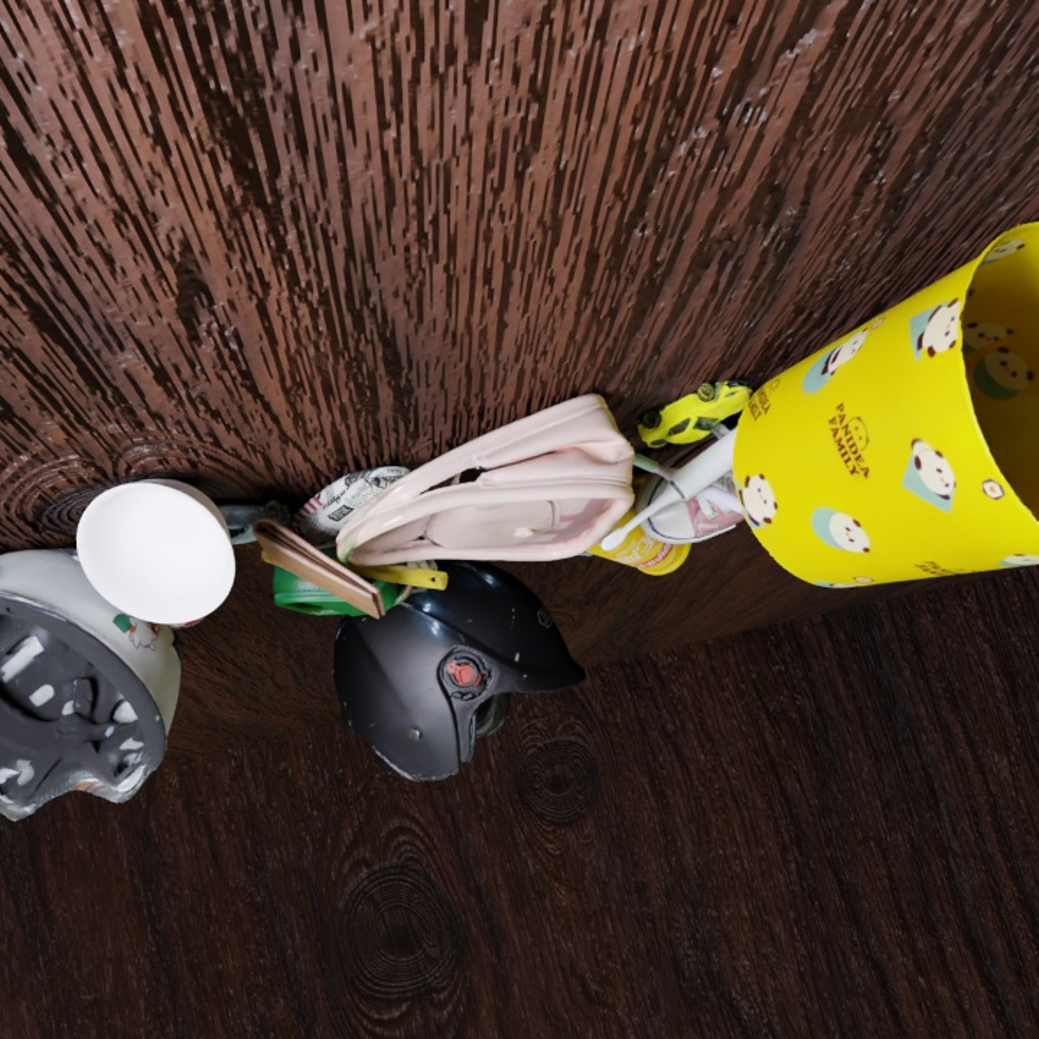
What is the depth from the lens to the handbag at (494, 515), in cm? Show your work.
Edge pixels: (343, 558), (631, 444)
Actual span across the line of sight ≈ 24.8 cm
Apparent span = sqrt((631 - 343)^2 + (558 - 444)^2) = 310 px
Focal length ≈ 1320 px
Distance = focal length * actual span / apparent span = 1320 * 24.8 / 310 = 105.6 cm
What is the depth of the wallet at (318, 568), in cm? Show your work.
Edge pixels: (252, 530), (384, 604)
Actual span across the line of sight ≈ 12.4 cm
Apparent span = sqrt((384 - 252)^2 + (604 - 530)^2) = 151 px
Distance = focal length * actual span / apparent span = 1320 * 12.4 / 151 = 108.4 cm
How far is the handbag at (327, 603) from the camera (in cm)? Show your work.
Edge pixels: (272, 582), (405, 598)
Actual span across the line of sight ≈ 12.5 cm
Apparent span = sqrt((405 - 272)^2 + (598 - 582)^2) = 134 px
Distance = focal length * actual span / apparent span = 1320 * 12.5 / 134 = 123.1 cm
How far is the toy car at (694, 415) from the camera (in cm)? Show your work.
Edge pixels: (642, 444), (750, 387)
Actual span across the line of sight ≈ 10.0 cm
Apparent span = sqrt((750 - 642)^2 + (444 - 387)^2) = 122 px
Distance = focal length * actual span / apparent span = 1320 * 10.0 / 122 = 108.2 cm
